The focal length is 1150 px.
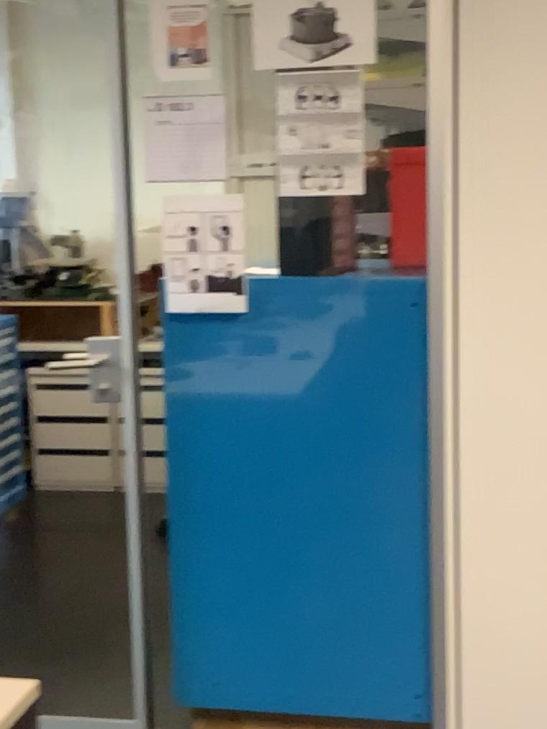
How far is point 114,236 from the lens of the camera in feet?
9.55

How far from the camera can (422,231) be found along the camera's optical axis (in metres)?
2.78

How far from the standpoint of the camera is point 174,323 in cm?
296

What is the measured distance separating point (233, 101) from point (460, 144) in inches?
22.2

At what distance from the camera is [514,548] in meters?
2.86

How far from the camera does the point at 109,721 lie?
10.5 feet

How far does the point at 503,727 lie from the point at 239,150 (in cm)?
160

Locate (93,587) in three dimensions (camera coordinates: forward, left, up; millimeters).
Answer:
(4154, 645, -797)

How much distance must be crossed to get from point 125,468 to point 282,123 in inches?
37.8

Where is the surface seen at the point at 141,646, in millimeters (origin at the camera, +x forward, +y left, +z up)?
(3092, 350, -751)

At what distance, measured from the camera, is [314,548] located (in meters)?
2.98

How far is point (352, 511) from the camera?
2949mm

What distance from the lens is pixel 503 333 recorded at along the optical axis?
278 cm

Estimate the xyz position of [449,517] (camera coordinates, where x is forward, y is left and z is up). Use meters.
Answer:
(2.87, -0.44, -0.38)

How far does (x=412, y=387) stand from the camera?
2874mm
